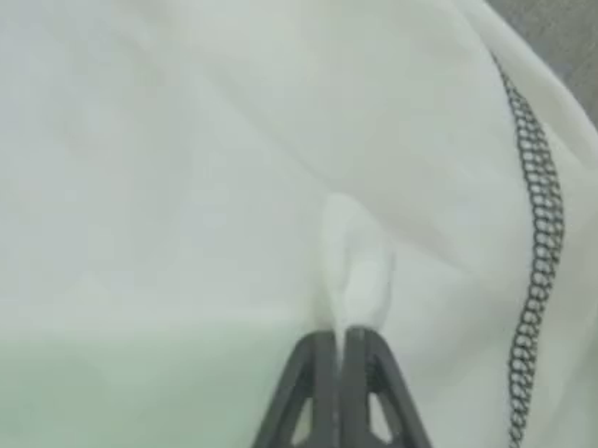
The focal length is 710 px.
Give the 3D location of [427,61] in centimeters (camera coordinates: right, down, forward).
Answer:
(3.1, -3.9, 17.6)

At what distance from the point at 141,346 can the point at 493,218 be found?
8.1 cm

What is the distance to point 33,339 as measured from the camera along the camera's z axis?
146 millimetres

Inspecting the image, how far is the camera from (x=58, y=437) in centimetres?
14.1

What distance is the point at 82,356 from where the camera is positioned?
146 millimetres

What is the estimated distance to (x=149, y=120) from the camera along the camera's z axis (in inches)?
6.82

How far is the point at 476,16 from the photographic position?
182mm

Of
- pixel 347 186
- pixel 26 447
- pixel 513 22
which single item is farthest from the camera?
pixel 513 22

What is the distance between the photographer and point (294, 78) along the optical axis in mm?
179

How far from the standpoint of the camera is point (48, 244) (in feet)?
0.513

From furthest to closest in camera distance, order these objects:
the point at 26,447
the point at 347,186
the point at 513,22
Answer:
the point at 513,22 → the point at 347,186 → the point at 26,447

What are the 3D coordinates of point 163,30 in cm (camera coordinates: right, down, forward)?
(-3.4, -4.8, 18.4)

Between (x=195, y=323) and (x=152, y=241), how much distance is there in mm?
23

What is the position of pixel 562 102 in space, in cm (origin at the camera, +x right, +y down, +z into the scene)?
(6.3, -2.9, 17.4)

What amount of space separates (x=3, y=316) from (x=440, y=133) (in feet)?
0.343

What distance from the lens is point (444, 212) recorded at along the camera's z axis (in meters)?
0.158

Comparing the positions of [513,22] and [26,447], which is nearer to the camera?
[26,447]

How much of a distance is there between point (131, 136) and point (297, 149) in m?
0.039

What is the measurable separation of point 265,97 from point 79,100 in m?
0.044

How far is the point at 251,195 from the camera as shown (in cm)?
16.6

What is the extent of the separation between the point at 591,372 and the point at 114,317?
0.106 m

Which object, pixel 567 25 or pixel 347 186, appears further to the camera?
pixel 567 25
